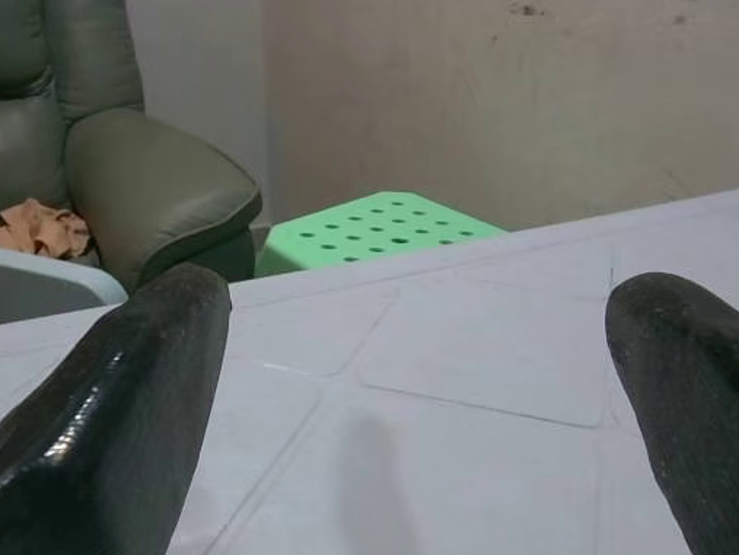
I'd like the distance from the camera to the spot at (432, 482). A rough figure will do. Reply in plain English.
The spot at (432, 482) appears at a camera distance of 216 mm.

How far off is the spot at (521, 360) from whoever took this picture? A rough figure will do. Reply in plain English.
The estimated depth of the spot at (521, 360) from the camera is 284 mm.

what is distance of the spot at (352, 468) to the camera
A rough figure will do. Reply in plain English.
The range from the camera to the spot at (352, 468) is 219 mm.

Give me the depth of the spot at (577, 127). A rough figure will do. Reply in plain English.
From where the picture was taken, the spot at (577, 127) is about 757 mm away.

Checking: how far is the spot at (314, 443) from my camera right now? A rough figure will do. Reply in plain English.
The range from the camera to the spot at (314, 443) is 228 mm.

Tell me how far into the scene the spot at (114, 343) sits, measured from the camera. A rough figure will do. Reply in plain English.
The spot at (114, 343) sits 69 mm from the camera.

